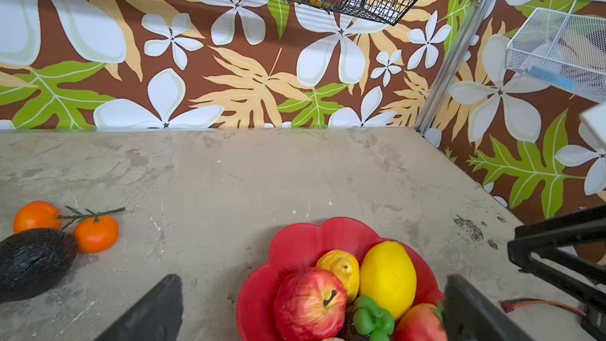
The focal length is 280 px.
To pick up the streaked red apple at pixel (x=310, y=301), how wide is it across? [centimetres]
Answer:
Roughly 7.5 cm
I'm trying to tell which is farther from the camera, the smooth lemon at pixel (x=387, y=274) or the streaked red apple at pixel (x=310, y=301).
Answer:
The smooth lemon
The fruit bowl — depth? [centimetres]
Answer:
Roughly 36.0 cm
